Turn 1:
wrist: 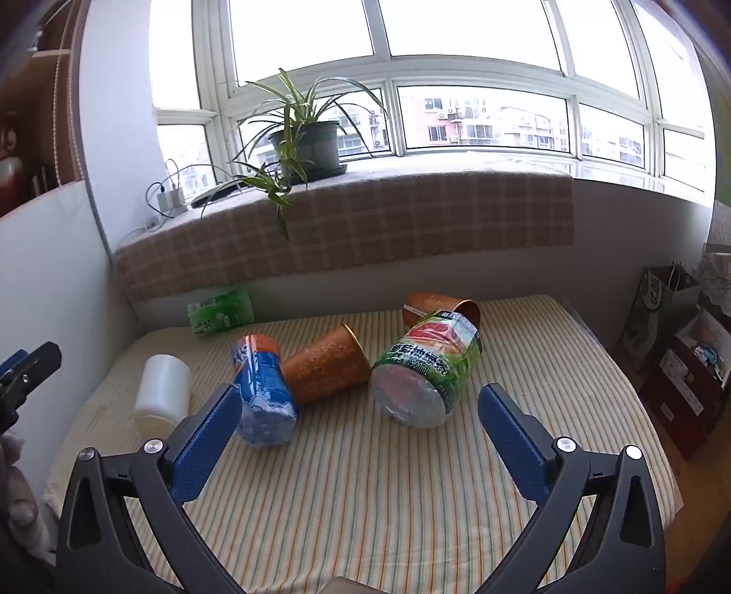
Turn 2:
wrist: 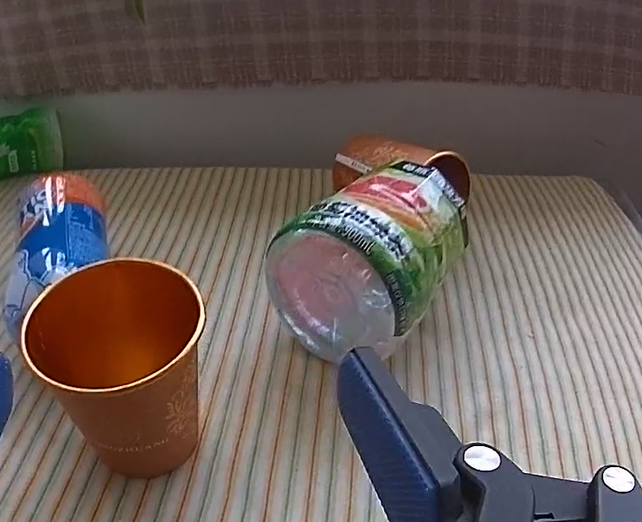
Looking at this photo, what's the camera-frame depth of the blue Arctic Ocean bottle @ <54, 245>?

25 cm

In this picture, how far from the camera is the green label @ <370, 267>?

23 cm

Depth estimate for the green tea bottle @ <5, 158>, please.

40 cm

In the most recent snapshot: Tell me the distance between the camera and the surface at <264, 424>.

25 cm

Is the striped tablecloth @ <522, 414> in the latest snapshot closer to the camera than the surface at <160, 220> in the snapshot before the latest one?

yes

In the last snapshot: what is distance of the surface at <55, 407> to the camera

24 cm

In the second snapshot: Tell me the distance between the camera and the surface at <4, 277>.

32 cm

